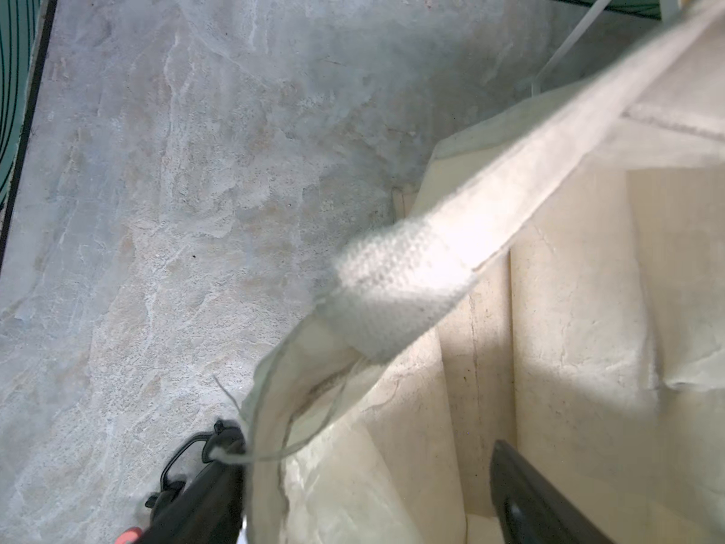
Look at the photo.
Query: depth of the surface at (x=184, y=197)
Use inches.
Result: It's 12.6 in away.
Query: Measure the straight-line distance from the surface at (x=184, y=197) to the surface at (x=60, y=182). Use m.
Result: 0.115 m
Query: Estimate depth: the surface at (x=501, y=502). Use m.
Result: The camera is 0.084 m from the surface at (x=501, y=502).
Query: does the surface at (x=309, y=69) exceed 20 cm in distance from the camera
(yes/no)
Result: Yes.
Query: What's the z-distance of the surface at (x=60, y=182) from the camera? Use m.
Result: It's about 0.309 m away.
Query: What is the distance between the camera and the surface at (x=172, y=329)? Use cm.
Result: Roughly 29.6 cm.
